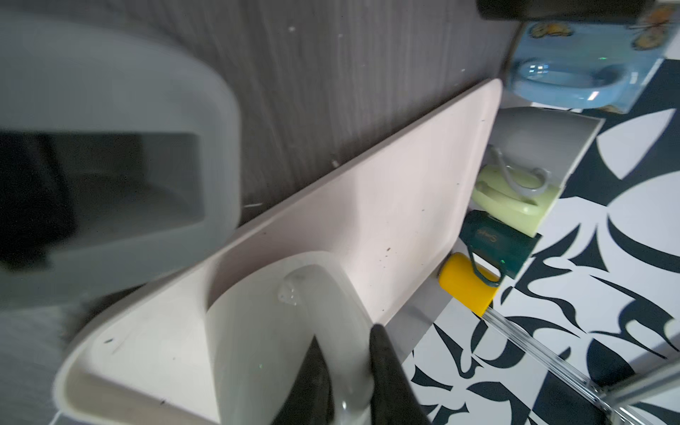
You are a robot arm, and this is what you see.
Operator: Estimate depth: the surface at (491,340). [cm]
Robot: Approximately 77.1 centimeters.
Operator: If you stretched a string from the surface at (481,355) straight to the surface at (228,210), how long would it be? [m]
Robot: approx 0.928 meters
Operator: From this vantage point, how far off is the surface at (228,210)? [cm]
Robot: Roughly 6.5 centimeters.
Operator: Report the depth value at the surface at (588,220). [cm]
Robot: It's about 49.1 centimeters away.
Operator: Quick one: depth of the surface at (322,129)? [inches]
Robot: It's about 5.2 inches away.
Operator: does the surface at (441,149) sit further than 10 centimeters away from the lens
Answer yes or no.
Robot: yes
